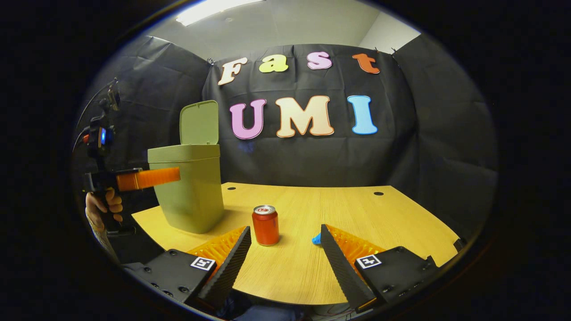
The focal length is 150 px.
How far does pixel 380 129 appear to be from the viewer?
0.705 m

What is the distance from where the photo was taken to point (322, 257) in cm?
24.4

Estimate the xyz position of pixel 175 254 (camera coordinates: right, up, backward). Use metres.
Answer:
(-0.072, -0.060, -0.062)

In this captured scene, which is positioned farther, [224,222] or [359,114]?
[359,114]

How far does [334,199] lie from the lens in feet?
1.946

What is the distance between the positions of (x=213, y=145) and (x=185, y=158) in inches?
4.14

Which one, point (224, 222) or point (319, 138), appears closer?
point (224, 222)

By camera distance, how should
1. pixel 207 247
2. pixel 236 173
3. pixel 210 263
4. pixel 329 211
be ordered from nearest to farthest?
pixel 210 263
pixel 207 247
pixel 329 211
pixel 236 173

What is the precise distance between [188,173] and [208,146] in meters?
0.103

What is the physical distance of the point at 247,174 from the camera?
0.965 metres

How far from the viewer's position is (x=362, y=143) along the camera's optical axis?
0.743m

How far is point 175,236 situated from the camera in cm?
28.9

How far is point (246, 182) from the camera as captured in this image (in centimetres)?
97.7

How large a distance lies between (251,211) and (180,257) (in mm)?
443

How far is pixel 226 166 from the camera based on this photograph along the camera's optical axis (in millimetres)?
1006

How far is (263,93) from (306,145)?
0.516m

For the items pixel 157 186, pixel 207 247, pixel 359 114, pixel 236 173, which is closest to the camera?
pixel 207 247

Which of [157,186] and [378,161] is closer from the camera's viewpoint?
[157,186]

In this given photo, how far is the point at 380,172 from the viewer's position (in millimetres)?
739

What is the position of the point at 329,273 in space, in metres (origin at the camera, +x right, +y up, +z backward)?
(0.082, -0.197, -0.191)

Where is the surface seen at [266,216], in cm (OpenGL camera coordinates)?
(-3.2, -9.3, -28.2)

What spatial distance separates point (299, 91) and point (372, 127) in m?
0.523

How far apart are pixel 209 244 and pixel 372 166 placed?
88.3 cm
